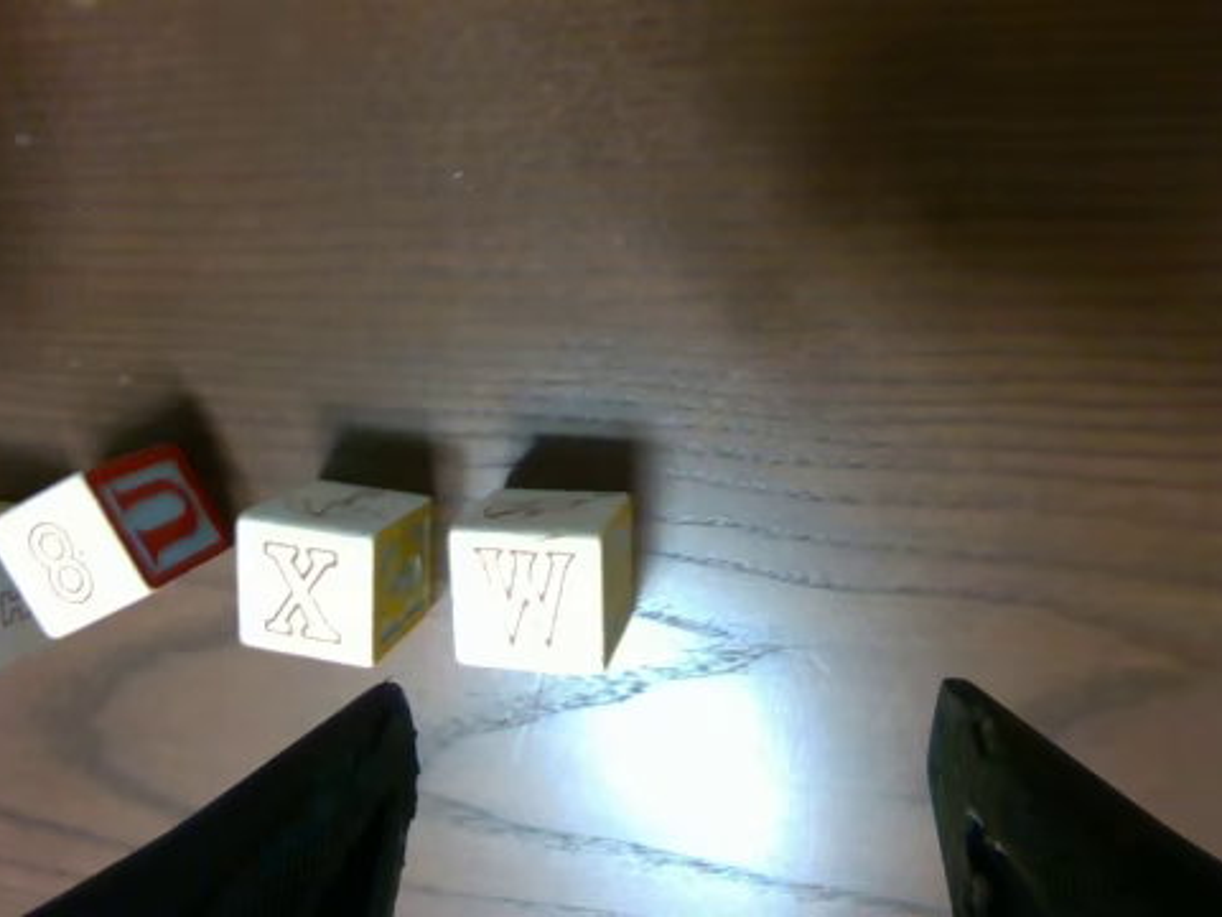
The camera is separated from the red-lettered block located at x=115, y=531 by 6.9 inches.
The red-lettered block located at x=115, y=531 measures 1.1 inches across.
